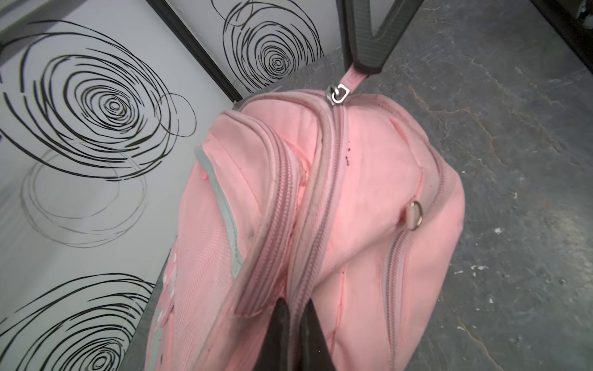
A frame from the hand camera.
Compared with pixel [310, 317], is pixel [473, 123] farther from the camera? Yes or no?
Answer: yes
distance camera pixel [292, 278]
Measure in mm. A rough figure will do. Tell me briefly.
Answer: Looks like 81 mm.
From the camera's point of view, which is nearer: pixel [89, 236] or pixel [487, 306]? Tell me briefly.
Answer: Pixel [487, 306], I think.
I'd like to know the distance between pixel [89, 236] and pixel [512, 355]. Measure in mm. A rough figure will do. Tell me briefly.
Answer: My estimate is 647 mm.
In this picture, how far from the camera is pixel [512, 355] in mm? A rough figure will do. Tell me briefly.
Answer: Depth: 163 mm.
Estimate depth: pixel [332, 98]. Measure in mm. A rough figure will do. Tell me briefly.
Answer: The camera is 122 mm from pixel [332, 98].
Straight-line distance, pixel [487, 306] to pixel [332, 98] in mm? A rough figure will do. Tell me briefly.
Answer: They're about 217 mm apart.
